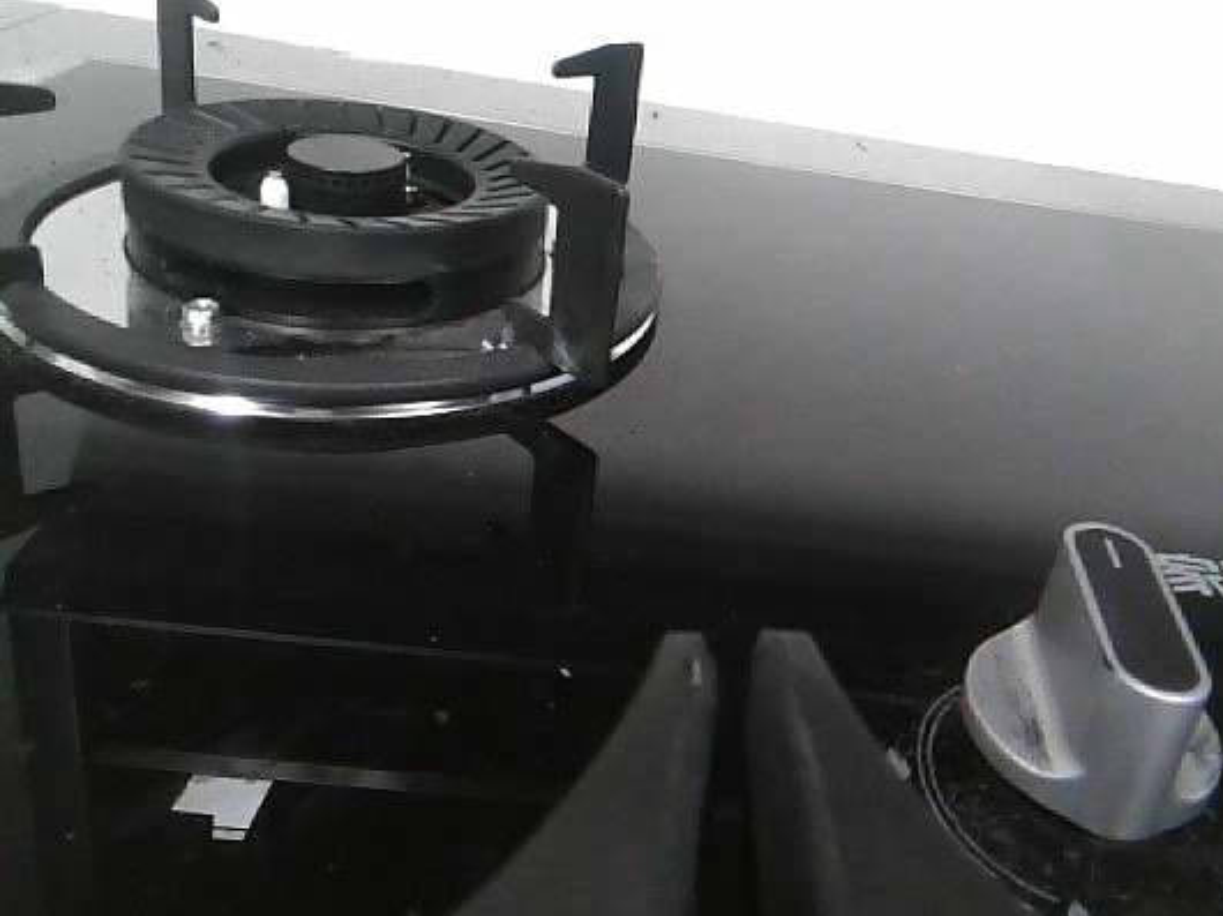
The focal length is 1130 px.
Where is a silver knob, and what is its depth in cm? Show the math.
Pixel: (1104, 679)
Edges: (1034, 801), (1181, 608)
Apparent span = sqrt((1181 - 1034)**2 + (801 - 608)**2) = 243 px
True span ~ 3.8 cm
Distance = focal length * true span / apparent span = 1130 * 3.8 / 243 = 17.7 cm
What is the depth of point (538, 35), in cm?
56.5
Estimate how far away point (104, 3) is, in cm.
56.1
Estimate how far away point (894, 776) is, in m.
0.086
